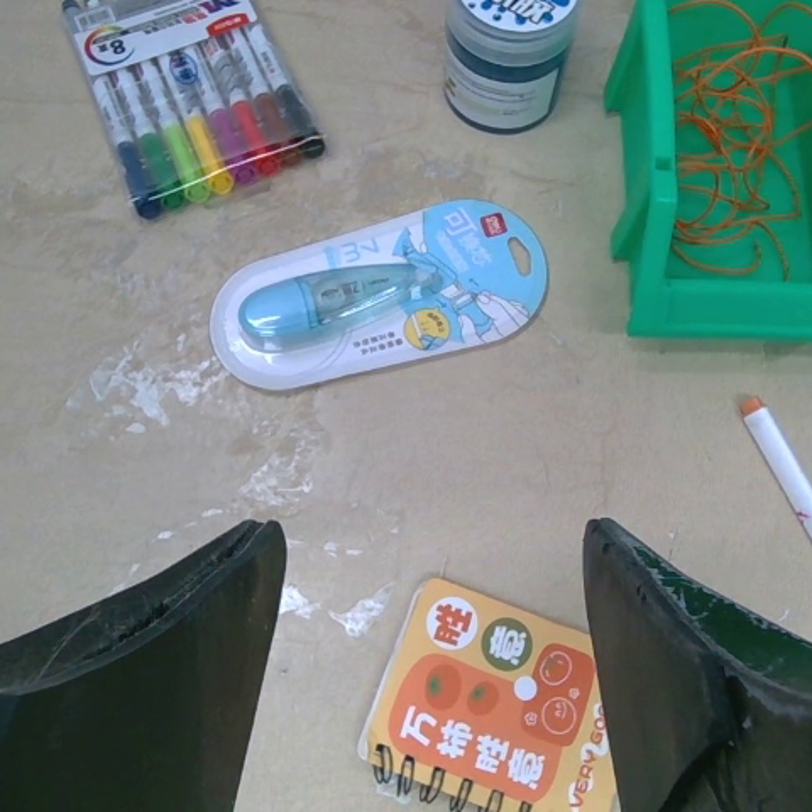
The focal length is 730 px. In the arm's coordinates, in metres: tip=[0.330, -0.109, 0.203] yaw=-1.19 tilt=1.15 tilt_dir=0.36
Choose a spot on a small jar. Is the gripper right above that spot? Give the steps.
Small jar: pixel (510, 34)
Going straight down, the gripper lands at: (427, 599)
Error right in the picture: about 0.032 m
Error up in the picture: about 0.245 m
Picture right, in the arm's axes = (cos(yaw), sin(yaw)) = (cos(-1.19), sin(-1.19)) = (0.372, -0.928)
Picture up, in the arm's axes = (-sin(yaw), cos(yaw)) = (0.928, 0.372)
Move = error right * picture right + error up * picture up = 0.032 * (0.372, -0.928) + 0.245 * (0.928, 0.372) = (0.239, 0.061) m
Target = tip + move = (0.330, -0.109) + (0.239, 0.061) = (0.569, -0.048) m
Length of the move = sqrt(0.239^2 + 0.061^2) = 0.247 m
Lined up (within 0.02 m)? 0.247 >= 0.02, so no
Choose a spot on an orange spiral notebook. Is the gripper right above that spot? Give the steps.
Orange spiral notebook: pixel (486, 731)
Going straight down, the gripper lands at: (427, 599)
Error right in the picture: about 0.025 m
Error up in the picture: about -0.053 m
Picture right, in the arm's axes = (cos(yaw), sin(yaw)) = (cos(-1.19), sin(-1.19)) = (0.372, -0.928)
Picture up, in the arm's axes = (-sin(yaw), cos(yaw)) = (0.928, 0.372)
Move = error right * picture right + error up * picture up = 0.025 * (0.372, -0.928) + (-0.053) * (0.928, 0.372) = (-0.040, -0.043) m
Target = tip + move = (0.330, -0.109) + (-0.040, -0.043) = (0.290, -0.152) m
Length of the move = sqrt((-0.040)^2 + (-0.043)^2) = 0.059 m
Lined up (within 0.02 m)? 0.059 >= 0.02, so no
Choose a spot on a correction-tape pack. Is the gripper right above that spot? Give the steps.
Correction-tape pack: pixel (415, 288)
Going straight down, the gripper lands at: (427, 599)
Error right in the picture: about -0.009 m
Error up in the picture: about 0.147 m
Picture right, in the arm's axes = (cos(yaw), sin(yaw)) = (cos(-1.19), sin(-1.19)) = (0.372, -0.928)
Picture up, in the arm's axes = (-sin(yaw), cos(yaw)) = (0.928, 0.372)
Move = error right * picture right + error up * picture up = -0.009 * (0.372, -0.928) + 0.147 * (0.928, 0.372) = (0.133, 0.063) m
Target = tip + move = (0.330, -0.109) + (0.133, 0.063) = (0.463, -0.046) m
Length of the move = sqrt(0.133^2 + 0.063^2) = 0.147 m
Lined up (within 0.02 m)? 0.147 >= 0.02, so no
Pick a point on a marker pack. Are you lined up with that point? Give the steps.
Marker pack: pixel (207, 119)
Going straight down, the gripper lands at: (427, 599)
Error right in the picture: about -0.118 m
Error up in the picture: about 0.238 m
Picture right, in the arm's axes = (cos(yaw), sin(yaw)) = (cos(-1.19), sin(-1.19)) = (0.372, -0.928)
Picture up, in the arm's axes = (-sin(yaw), cos(yaw)) = (0.928, 0.372)
Move = error right * picture right + error up * picture up = -0.118 * (0.372, -0.928) + 0.238 * (0.928, 0.372) = (0.177, 0.198) m
Target = tip + move = (0.330, -0.109) + (0.177, 0.198) = (0.507, 0.089) m
Length of the move = sqrt(0.177^2 + 0.198^2) = 0.266 m
Lined up (within 0.02 m)? 0.266 >= 0.02, so no
